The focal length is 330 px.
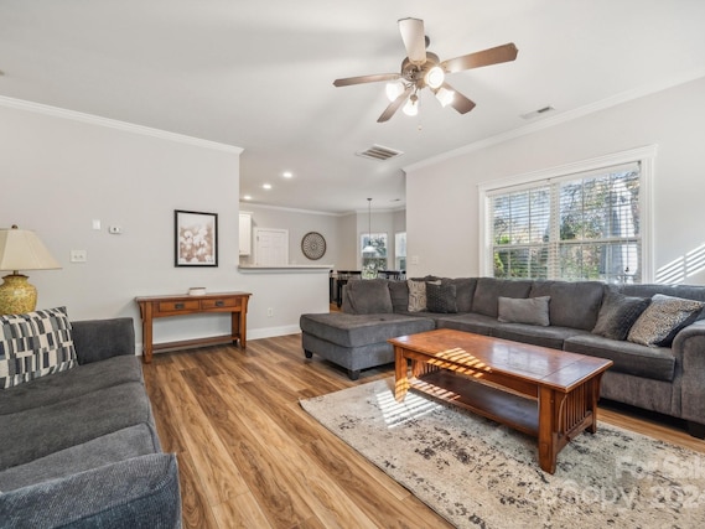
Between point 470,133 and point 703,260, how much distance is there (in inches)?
97.1

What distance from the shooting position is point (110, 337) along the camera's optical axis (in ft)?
7.11

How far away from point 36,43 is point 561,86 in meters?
4.16

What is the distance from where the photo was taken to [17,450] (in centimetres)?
109

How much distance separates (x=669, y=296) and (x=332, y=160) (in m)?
4.05

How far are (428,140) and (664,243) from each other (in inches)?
102

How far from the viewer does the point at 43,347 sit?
5.97ft

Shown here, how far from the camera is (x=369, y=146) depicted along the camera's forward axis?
4.42 metres

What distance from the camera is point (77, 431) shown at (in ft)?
4.01

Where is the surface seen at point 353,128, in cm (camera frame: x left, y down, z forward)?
(-1, -155, 380)

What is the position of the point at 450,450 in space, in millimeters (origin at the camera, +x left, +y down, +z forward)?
(-558, 1060, 1910)

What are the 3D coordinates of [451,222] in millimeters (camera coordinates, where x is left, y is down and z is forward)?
(-1403, -594, 4747)

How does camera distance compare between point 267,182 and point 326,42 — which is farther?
point 267,182

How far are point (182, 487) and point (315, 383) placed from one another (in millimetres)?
1465

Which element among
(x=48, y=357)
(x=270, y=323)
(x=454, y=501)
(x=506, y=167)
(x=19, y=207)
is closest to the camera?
(x=454, y=501)

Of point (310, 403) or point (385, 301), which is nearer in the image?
point (310, 403)

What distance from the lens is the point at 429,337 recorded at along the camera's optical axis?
8.85 ft

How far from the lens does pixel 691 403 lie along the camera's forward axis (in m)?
2.09

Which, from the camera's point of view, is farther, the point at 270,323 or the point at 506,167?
the point at 270,323

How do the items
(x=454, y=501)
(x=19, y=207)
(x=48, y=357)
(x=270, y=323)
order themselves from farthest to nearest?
(x=270, y=323) → (x=19, y=207) → (x=48, y=357) → (x=454, y=501)

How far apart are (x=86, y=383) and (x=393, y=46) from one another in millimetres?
2826

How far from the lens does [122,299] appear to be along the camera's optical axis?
371 centimetres

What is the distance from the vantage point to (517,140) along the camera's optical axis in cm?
402
